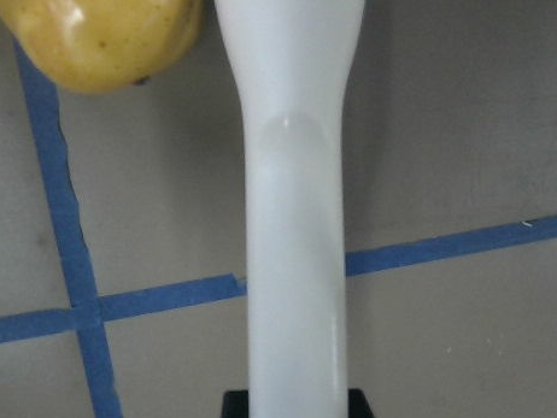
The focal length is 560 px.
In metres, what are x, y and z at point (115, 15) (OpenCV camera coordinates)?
(-0.038, -0.045, 0.128)

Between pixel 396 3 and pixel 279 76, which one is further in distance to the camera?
pixel 396 3

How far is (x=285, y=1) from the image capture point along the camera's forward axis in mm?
124

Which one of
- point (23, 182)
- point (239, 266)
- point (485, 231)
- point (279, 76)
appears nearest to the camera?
point (279, 76)

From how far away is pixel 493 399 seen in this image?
0.256 m

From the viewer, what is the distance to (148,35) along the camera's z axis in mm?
134

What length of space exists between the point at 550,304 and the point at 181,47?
194 millimetres

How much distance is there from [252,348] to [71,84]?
0.082 m

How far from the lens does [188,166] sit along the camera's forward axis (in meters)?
0.192

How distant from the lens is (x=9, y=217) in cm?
18.1

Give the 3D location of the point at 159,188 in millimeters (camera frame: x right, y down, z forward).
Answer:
(-41, -7, 192)

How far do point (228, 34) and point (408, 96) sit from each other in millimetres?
94

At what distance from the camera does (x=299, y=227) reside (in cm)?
12.7

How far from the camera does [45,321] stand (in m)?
0.193

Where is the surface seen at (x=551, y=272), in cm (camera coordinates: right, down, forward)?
(11.6, 2.7, 24.4)

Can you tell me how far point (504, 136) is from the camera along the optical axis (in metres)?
0.220

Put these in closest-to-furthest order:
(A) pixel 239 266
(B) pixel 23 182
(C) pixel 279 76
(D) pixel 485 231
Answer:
(C) pixel 279 76 → (B) pixel 23 182 → (A) pixel 239 266 → (D) pixel 485 231

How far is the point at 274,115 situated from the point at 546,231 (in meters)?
0.160

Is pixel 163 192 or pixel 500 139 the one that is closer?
pixel 163 192

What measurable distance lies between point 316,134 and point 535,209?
0.143m

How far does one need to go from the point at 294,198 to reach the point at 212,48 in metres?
0.080

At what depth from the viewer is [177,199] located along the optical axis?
19.4 cm

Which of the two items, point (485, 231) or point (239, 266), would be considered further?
point (485, 231)
